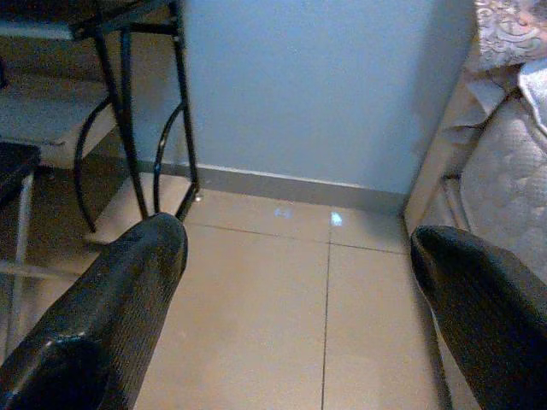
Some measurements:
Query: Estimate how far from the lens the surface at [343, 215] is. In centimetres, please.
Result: 114.4 centimetres.
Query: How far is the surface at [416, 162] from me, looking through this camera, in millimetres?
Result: 1016 millimetres.
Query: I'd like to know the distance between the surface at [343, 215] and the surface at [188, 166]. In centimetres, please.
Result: 53.8 centimetres.
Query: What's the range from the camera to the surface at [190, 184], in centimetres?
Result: 115.2 centimetres.
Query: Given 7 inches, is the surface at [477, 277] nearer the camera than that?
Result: Yes.
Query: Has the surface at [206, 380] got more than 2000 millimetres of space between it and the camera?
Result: No.
